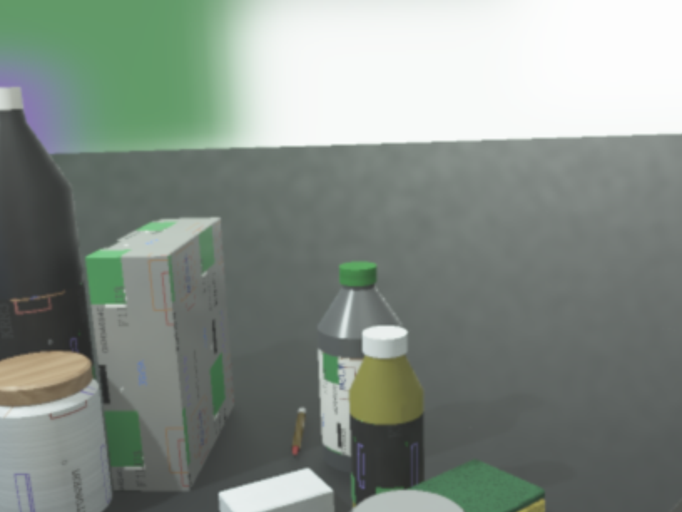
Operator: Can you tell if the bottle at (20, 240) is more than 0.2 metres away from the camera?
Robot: yes
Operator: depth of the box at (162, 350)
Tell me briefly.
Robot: Depth: 0.573 metres.
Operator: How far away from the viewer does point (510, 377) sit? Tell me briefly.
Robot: It's about 0.818 metres away.
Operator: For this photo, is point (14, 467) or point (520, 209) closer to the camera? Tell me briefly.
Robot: Point (14, 467) is the nearer one.
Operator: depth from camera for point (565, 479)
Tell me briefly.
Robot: Depth: 0.597 metres.
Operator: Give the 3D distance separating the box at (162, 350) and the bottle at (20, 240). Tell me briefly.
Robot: Looks like 0.136 metres.
